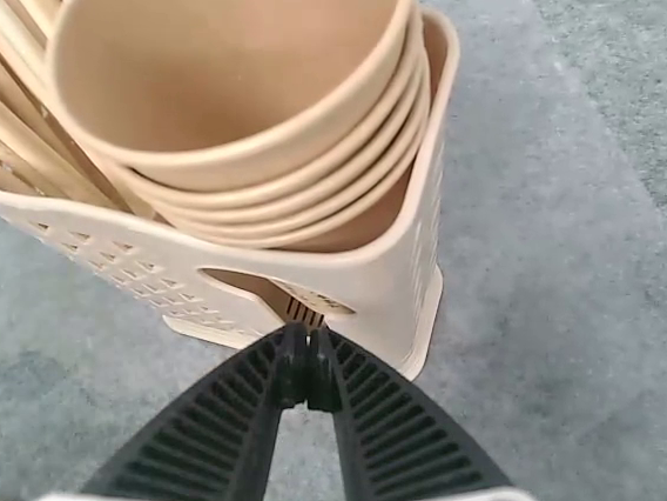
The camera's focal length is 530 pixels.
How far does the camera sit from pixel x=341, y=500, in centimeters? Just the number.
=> 24
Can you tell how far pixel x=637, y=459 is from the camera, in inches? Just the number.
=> 9
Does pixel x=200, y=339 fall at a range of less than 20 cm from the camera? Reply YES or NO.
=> NO
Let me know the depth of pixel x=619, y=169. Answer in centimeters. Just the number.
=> 28
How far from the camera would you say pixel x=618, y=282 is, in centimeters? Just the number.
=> 26
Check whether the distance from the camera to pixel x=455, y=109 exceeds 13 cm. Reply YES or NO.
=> YES
